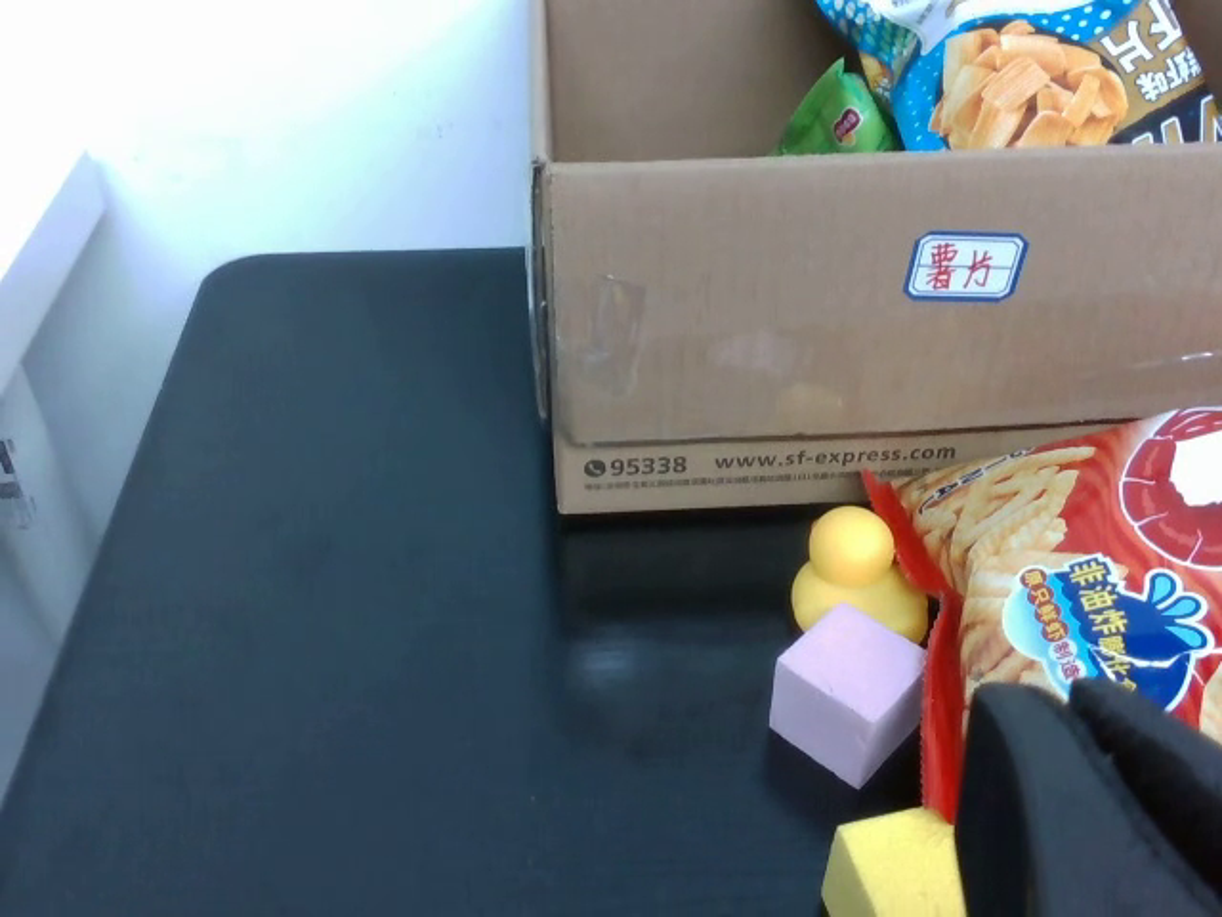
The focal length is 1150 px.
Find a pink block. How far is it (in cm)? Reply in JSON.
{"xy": [846, 686], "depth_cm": 36.4}
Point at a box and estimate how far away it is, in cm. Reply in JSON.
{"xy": [745, 342], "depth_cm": 41.1}
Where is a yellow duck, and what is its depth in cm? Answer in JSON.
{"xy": [850, 572], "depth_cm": 40.8}
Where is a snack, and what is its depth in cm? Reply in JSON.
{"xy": [995, 75], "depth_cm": 46.2}
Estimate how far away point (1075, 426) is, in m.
0.451
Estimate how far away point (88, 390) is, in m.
0.703
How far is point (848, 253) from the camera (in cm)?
39.0
